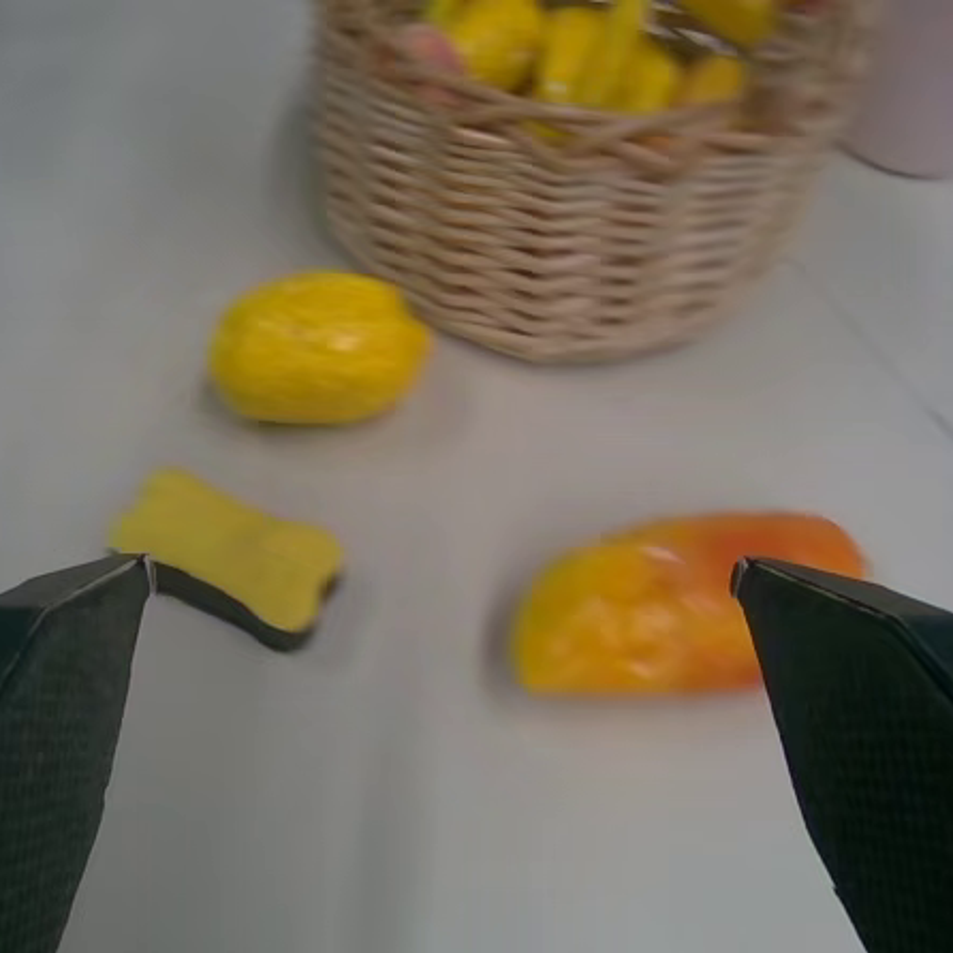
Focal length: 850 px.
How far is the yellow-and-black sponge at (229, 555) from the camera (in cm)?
26.6
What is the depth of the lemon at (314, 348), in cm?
28.3
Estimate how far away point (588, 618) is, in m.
0.23
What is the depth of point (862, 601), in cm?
7.9
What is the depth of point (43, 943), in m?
0.07
